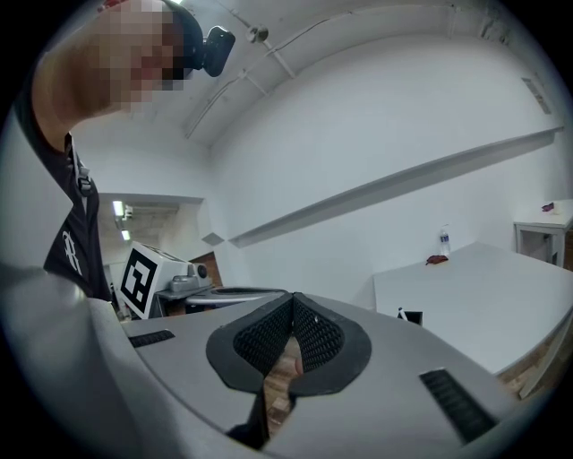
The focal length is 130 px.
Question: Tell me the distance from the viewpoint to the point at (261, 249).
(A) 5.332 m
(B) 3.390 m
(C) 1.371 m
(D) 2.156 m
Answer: C

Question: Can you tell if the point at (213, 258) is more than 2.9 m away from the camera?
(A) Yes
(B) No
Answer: B

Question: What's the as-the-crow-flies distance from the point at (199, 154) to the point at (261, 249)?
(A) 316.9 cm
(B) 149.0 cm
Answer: B

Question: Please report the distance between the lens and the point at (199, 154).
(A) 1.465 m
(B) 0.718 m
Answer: A

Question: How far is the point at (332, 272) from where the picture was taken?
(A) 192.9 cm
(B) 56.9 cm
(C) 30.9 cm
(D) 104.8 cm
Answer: D

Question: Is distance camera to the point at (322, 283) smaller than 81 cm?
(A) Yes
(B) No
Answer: B

